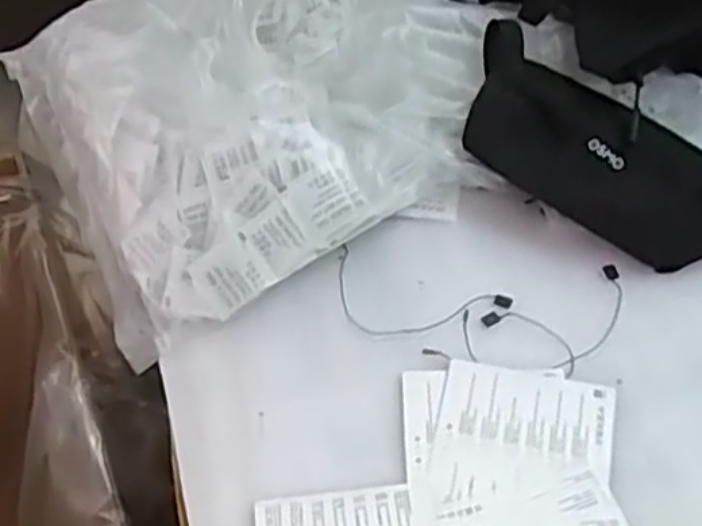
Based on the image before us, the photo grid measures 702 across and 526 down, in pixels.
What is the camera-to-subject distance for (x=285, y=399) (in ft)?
1.58

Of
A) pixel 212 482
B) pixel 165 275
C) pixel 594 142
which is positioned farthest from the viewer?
pixel 594 142

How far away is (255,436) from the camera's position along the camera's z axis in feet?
1.54

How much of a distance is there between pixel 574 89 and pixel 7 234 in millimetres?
574

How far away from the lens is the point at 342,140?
0.57 m

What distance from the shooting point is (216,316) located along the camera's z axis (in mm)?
525

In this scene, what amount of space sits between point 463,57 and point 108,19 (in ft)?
0.99

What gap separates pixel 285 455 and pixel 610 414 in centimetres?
17.9

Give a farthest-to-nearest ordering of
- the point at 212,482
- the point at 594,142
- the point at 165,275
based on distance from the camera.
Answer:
the point at 594,142 > the point at 165,275 > the point at 212,482

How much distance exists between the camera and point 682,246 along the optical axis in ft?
1.79

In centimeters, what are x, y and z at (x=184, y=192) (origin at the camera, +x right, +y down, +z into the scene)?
(-10.6, -4.5, 53.3)

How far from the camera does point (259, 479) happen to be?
1.461 feet

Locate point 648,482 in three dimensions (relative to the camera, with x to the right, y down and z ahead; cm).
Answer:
(15.3, 11.3, 44.4)

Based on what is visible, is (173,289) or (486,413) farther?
(173,289)

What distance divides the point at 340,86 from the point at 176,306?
8.36 inches

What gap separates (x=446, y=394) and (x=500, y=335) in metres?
0.06

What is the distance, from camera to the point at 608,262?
551 millimetres

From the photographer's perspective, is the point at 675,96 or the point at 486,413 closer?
the point at 486,413

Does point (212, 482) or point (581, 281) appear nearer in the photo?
point (212, 482)

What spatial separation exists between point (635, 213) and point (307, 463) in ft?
0.90

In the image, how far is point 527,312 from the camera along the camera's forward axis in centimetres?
52.4

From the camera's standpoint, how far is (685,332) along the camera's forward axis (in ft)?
1.68

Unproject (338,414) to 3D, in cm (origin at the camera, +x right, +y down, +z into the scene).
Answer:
(-0.7, 8.5, 47.2)
